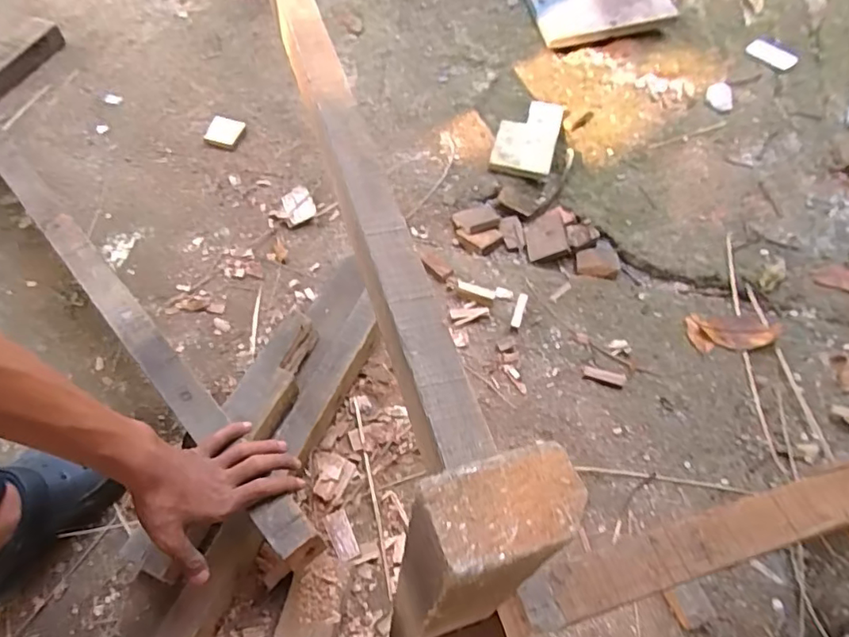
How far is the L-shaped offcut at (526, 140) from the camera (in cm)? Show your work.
Edges: (537, 100), (518, 176)
Real span ≈ 13.7 cm
Span in pixels = √((537 − 518)² + (176 − 100)²) = 78 px
Focal length ≈ 550 px
Depth = focal length × real span / span in pixels = 550 × 13.7 / 78 = 96.6 cm
